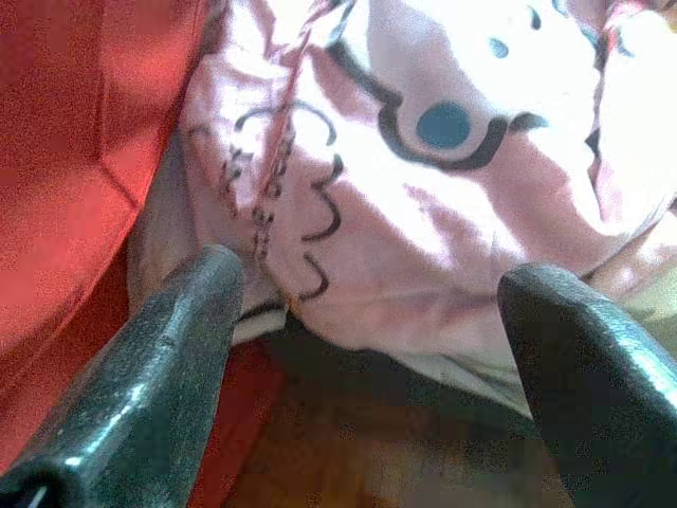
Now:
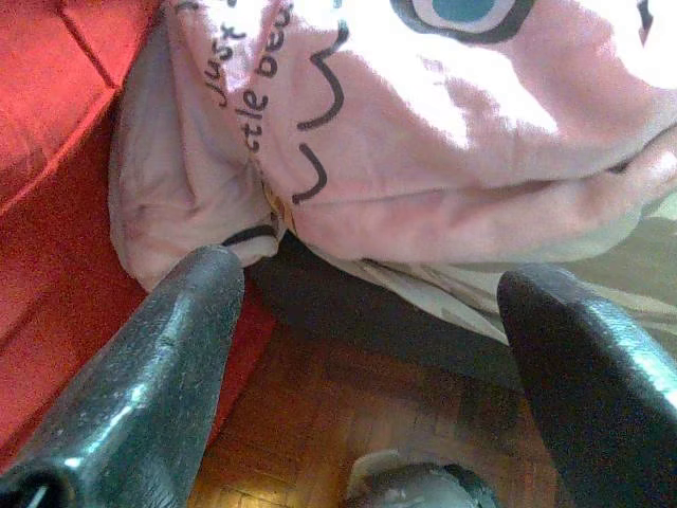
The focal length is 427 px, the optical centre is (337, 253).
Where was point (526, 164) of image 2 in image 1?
hidden
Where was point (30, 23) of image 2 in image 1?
[70, 178]
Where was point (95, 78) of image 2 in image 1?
[121, 204]
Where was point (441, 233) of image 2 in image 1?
[434, 331]
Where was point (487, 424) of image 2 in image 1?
[494, 469]
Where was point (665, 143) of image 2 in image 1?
[624, 261]
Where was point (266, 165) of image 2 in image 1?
[273, 269]
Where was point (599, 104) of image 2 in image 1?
[561, 238]
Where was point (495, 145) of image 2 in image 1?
[476, 266]
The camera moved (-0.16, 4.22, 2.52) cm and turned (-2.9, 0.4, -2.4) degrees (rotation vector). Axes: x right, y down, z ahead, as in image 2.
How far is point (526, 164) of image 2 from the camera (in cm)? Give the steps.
In image 1: hidden, so can't triangulate
Depth ≈ 17.0 cm
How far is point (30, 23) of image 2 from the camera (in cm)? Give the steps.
In image 1: (70, 178)
Lens distortion: small
Corrected for the turn = (70, 178) rotated by (2.9, -0.4, 2.4) degrees = (67, 144)
Disparity in y = 144 - 23 = 121 px
Pixels from centre = 144 - 253 = -109 px
Depth = (focal length × move down - pixels from centre × move ahead) / disparity = (427 × 4.22 - (-109) × 2.52) / 121 = (1801.94 - (-274.68)) / 121 = 2076.62 / 121 = 17.2 cm
